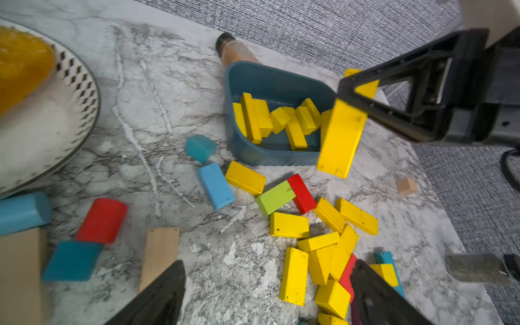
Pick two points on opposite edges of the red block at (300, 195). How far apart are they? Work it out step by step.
Actual span ≈ 5.8 cm
Opposite edges: (290, 177), (309, 210)
Span in pixels = √((309 - 290)² + (210 - 177)²) = 38 px
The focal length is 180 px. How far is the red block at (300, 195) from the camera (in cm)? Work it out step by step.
Distance from the camera = focal length × actual span / span in pixels = 180 × 5.8 / 38 = 27.5 cm
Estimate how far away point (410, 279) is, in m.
0.336
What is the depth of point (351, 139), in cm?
17.8
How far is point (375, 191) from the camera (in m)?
0.399
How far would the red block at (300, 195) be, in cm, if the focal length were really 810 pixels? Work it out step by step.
Distance from the camera = focal length × actual span / span in pixels = 810 × 5.8 / 38 = 123.6 cm
